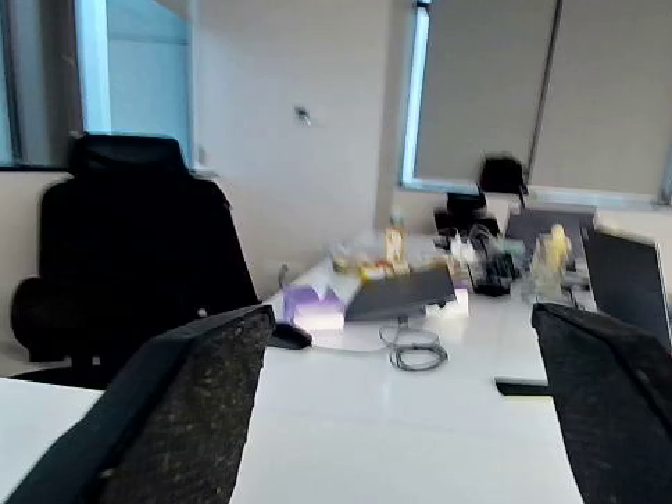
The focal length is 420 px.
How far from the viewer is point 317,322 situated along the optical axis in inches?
29.28

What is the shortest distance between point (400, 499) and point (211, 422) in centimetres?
36.7

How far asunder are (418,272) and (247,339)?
950 mm

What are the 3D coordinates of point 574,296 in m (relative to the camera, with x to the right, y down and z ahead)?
(0.623, 0.114, 1.030)

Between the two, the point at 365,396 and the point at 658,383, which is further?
the point at 365,396

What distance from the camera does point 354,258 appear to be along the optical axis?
1208 millimetres

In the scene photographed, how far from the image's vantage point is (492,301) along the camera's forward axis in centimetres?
100.6

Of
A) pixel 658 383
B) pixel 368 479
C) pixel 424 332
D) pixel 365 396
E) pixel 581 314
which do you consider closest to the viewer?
pixel 658 383

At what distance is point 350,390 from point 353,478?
0.17 meters

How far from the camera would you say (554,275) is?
109.7cm

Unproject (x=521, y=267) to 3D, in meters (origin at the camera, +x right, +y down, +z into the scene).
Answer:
(0.562, 0.044, 1.216)

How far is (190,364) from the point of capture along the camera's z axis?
0.07m

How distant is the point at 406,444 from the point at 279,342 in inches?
11.70

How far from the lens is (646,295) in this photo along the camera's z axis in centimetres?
71.2

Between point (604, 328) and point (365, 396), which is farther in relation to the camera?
point (365, 396)

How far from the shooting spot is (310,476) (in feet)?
1.31

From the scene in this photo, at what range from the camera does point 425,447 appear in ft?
1.45
